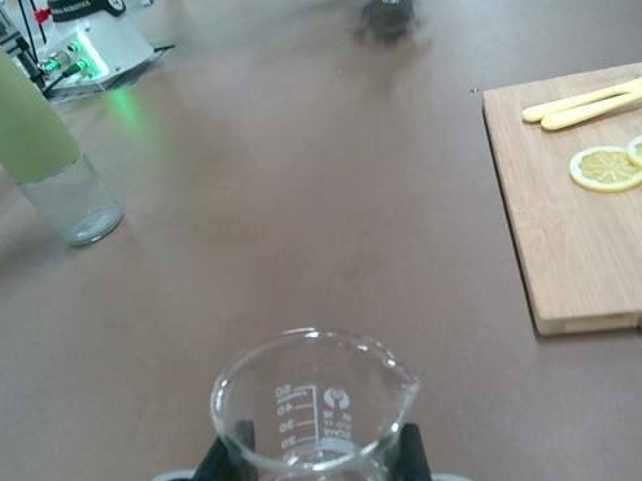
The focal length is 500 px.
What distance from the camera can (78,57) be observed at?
0.973 m

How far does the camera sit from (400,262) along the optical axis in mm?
401

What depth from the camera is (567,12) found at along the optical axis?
0.690 metres

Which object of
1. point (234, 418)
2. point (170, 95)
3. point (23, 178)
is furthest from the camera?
point (170, 95)

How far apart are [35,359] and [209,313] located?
157mm

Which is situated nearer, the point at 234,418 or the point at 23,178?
the point at 234,418

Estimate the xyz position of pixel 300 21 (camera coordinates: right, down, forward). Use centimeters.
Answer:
(-3.8, -42.1, 99.2)

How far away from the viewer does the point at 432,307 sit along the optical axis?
356mm

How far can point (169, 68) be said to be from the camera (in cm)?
98.4

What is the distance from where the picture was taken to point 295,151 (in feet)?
1.949

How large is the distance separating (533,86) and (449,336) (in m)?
0.329

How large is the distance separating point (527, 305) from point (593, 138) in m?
0.189

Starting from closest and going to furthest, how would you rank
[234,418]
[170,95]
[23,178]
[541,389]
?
[234,418]
[541,389]
[23,178]
[170,95]

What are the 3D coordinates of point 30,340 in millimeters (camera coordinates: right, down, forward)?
(-259, 90, 460)

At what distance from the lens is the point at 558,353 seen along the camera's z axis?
0.299 m

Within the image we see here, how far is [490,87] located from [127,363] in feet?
1.584

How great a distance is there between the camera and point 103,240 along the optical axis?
560 millimetres

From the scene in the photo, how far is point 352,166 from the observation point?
0.534 m

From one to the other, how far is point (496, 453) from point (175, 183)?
18.85 inches

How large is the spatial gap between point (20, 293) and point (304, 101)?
408mm

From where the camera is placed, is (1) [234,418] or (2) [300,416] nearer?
(1) [234,418]

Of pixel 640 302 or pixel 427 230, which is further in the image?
pixel 427 230

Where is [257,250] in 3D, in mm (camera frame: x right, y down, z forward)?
(-58, 10, 467)
